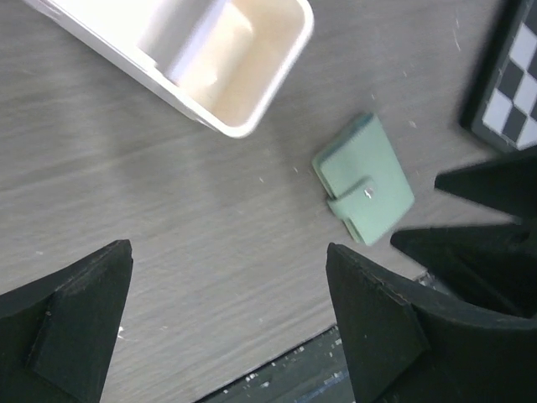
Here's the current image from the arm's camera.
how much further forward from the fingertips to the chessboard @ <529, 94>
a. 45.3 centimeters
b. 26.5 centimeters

b. 26.5 centimeters

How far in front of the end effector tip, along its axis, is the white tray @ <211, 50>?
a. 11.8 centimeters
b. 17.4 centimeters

b. 17.4 centimeters

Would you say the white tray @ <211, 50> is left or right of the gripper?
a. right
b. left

b. left

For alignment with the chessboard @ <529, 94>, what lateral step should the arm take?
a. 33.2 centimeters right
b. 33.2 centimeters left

a. 33.2 centimeters right

